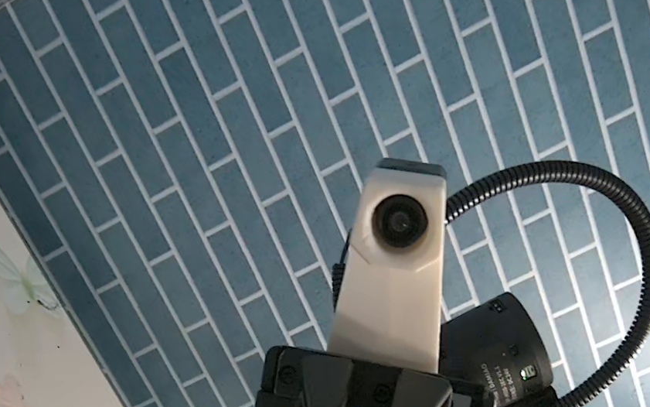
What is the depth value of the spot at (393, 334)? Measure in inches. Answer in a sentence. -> The camera depth at the spot at (393, 334) is 7.4 inches.
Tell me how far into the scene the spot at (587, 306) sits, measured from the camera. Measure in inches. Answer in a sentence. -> The range from the camera to the spot at (587, 306) is 26.4 inches.
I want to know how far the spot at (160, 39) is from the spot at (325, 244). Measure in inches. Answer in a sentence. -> The vector from the spot at (160, 39) to the spot at (325, 244) has a length of 11.4 inches.
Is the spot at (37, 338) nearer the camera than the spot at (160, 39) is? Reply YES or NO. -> YES
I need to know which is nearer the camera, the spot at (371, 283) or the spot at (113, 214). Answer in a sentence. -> In this photo, of the spot at (371, 283) and the spot at (113, 214), the one closer to the camera is the spot at (371, 283).
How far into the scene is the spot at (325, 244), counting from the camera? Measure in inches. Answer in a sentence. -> From the viewpoint of this photo, the spot at (325, 244) is 26.5 inches away.
